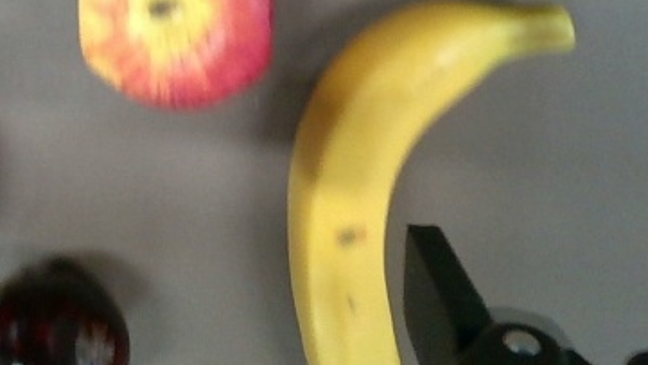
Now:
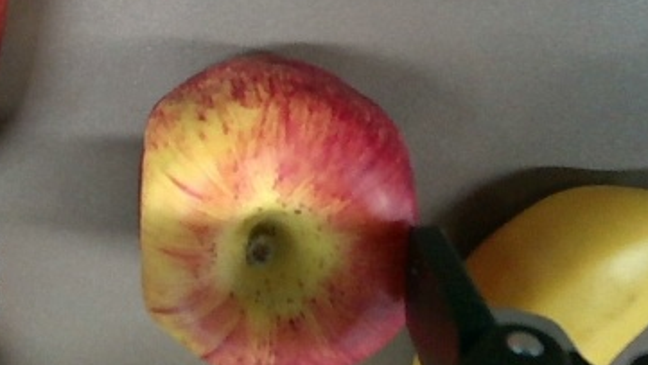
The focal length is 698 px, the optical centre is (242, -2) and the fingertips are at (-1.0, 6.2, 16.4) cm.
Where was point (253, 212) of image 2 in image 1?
out of view
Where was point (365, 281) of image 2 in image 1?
[231, 30]
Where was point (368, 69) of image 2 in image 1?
out of view
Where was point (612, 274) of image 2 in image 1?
[428, 56]
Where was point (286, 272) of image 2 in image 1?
[178, 24]
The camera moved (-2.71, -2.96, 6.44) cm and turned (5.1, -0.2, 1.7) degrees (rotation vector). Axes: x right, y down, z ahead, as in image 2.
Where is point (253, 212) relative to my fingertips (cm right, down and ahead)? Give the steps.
Match in image 1: out of view, so can't triangulate
Depth by eye ~ 14.3 cm
Right of the camera = (x - centre x) * depth / focal length = (253 - 242) * 14.3 / 698 = 0.2 cm
Down from the camera = (y - centre y) * depth / focal length = (212 - (-2)) * 14.3 / 698 = 4.4 cm
Offset = (right, down, depth) - fingertips = (0.2, 4.4, 14.3) - (-1.0, 6.2, 16.4) = (1.2, -1.8, -2.1) cm
Between the fingers? no
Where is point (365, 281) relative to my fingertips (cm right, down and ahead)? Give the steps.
Match in image 1: (231, 30)
Lens distortion: small
With the camera's turn undone = (231, 30) rotated by (-5.1, 0.2, -1.7) degrees = (235, 93)
Parallax in y = 93 - 281 = -188 px
Pixels from centre = 93 - (-2) = 95 px
Depth = (focal length * move down - pixels from centre * move ahead) / parallax = (698 * (-2.96) - 95 * 6.44) / (-188) = (-2066.08 - 611.8) / (-188) = -2677.88 / (-188) = 14.2 cm
Right of the camera = (x - centre x) * depth / focal length = (365 - 242) * 14.2 / 698 = 2.5 cm
Down from the camera = (y - centre y) * depth / focal length = (281 - (-2)) * 14.2 / 698 = 5.8 cm
Offset = (right, down, depth) - fingertips = (2.5, 5.8, 14.2) - (-1.0, 6.2, 16.4) = (3.5, -0.4, -2.2) cm
Between the fingers? maybe
